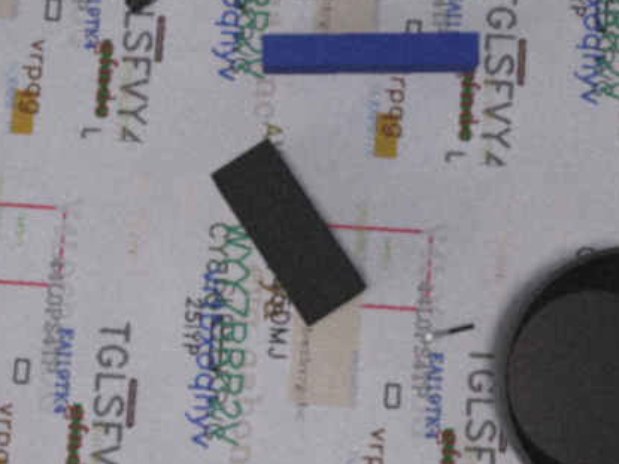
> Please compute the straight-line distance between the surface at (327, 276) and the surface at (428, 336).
Roughly 7cm.
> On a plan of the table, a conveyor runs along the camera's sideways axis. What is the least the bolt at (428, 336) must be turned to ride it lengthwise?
Roughly 14°.
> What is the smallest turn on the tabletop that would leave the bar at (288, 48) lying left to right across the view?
Roughly 1°.
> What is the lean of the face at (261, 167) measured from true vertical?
Roughly 90°.
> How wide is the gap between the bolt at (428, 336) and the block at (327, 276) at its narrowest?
Roughly 3cm.
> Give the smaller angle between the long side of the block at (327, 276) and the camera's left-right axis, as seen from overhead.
Roughly 57°.
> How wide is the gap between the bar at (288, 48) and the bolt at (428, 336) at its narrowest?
Roughly 12cm.
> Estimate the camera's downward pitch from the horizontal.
Roughly 84°.
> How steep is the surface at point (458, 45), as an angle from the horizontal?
Roughly 0°.
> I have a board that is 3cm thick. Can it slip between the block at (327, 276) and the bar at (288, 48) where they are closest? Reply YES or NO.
YES.
